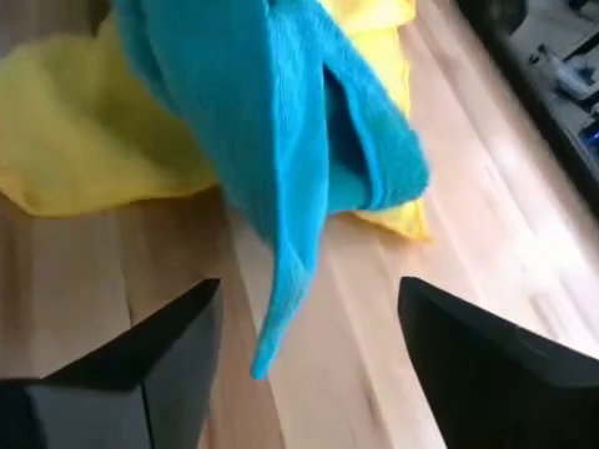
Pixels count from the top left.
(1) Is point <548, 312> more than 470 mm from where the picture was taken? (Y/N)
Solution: N.
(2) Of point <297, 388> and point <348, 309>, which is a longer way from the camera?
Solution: Point <348, 309> is more distant.
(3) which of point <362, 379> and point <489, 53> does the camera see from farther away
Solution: Point <489, 53> is further away.
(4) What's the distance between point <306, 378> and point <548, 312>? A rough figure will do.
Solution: approx 178 mm
